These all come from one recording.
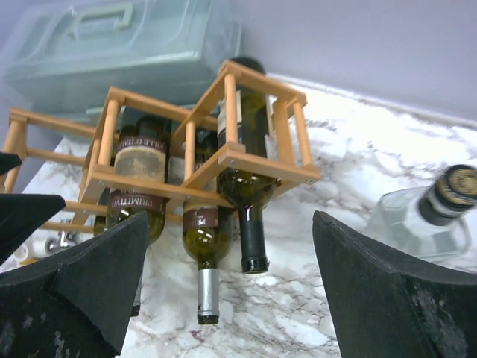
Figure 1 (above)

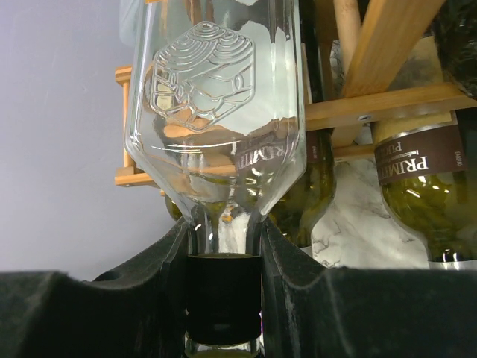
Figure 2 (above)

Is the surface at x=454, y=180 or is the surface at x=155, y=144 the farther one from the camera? the surface at x=454, y=180
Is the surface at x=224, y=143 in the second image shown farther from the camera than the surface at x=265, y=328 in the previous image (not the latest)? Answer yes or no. no
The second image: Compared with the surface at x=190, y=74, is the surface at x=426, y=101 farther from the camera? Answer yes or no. yes
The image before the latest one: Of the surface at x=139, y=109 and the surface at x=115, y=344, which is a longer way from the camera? the surface at x=139, y=109
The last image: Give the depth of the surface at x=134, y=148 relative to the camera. around 11.7 centimeters
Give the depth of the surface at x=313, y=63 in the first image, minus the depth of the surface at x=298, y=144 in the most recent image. 43.9 centimeters
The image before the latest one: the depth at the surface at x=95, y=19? around 49.5 centimeters
